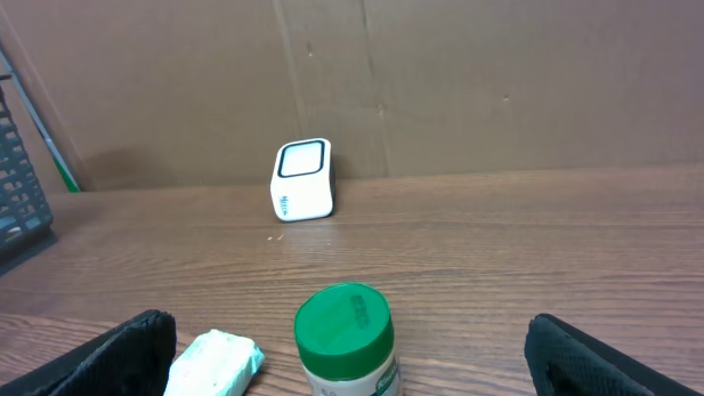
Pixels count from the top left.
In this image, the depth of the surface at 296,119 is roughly 0.659 metres.
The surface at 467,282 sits 0.374 metres from the camera.
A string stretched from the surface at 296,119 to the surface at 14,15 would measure 0.648 metres.
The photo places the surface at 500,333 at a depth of 0.311 metres.
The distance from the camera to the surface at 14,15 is 0.755 metres.
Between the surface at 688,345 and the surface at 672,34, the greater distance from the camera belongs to the surface at 672,34.
